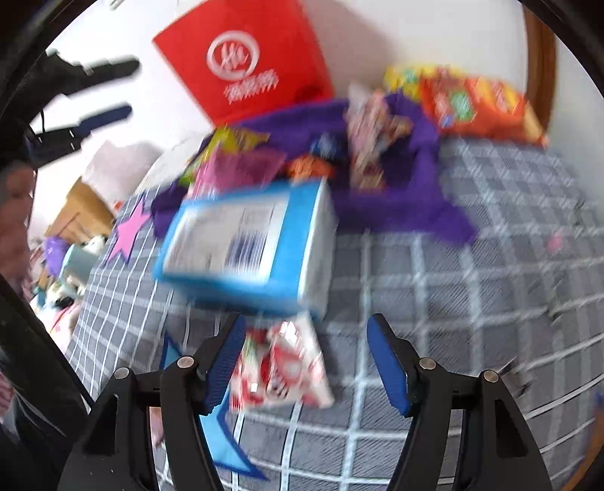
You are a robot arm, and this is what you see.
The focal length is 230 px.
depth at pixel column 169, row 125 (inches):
18.3
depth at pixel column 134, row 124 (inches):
17.4
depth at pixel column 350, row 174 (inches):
8.2
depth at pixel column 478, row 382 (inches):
2.4
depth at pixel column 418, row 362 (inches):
3.0
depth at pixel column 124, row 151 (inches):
17.7
